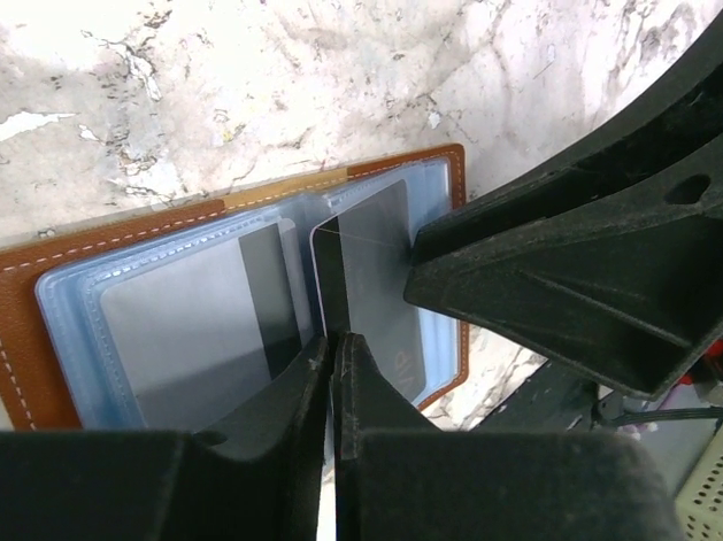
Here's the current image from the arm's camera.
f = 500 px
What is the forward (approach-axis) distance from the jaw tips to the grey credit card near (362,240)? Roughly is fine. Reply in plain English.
Along the tool axis, the grey credit card near (362,240) sits beyond the tool tip by 1 in.
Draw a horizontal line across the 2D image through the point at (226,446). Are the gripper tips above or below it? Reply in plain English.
The gripper tips appear above the point at (226,446) in the 2D image.
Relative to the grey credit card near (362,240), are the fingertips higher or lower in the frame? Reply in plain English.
The fingertips are lower in the frame.
